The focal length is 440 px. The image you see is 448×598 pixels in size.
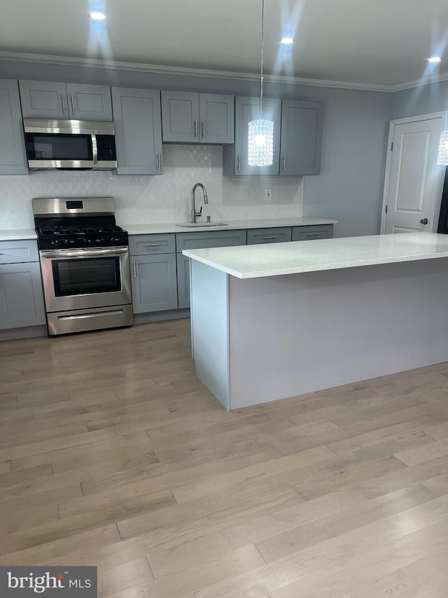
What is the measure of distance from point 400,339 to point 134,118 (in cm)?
312

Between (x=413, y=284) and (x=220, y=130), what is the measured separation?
2.56 metres

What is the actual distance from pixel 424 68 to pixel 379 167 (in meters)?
1.43

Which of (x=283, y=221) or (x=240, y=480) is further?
(x=283, y=221)

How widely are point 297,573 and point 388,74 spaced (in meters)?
5.01

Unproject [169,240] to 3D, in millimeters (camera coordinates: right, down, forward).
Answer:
(-541, -587, 4367)

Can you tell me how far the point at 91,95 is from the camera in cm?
400

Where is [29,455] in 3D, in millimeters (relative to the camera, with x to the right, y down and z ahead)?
(-1025, 824, 2311)

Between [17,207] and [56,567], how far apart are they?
3492 mm

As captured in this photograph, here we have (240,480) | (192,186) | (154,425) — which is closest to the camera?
(240,480)

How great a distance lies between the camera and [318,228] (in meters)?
5.07

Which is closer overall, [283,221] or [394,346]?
[394,346]

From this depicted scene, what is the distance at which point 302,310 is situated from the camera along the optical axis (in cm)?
283

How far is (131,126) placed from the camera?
4199 mm

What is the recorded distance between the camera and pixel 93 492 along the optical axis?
2.03 metres

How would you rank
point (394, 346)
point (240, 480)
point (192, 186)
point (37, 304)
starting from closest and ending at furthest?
point (240, 480), point (394, 346), point (37, 304), point (192, 186)

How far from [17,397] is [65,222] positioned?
6.54ft

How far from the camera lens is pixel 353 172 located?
570 cm

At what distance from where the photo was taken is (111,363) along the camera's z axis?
351 centimetres

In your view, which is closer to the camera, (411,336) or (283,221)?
(411,336)

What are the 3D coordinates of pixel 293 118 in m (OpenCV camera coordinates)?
(0.77, -2.00, 4.85)

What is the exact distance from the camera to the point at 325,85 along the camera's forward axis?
17.0 feet

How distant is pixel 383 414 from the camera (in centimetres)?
268
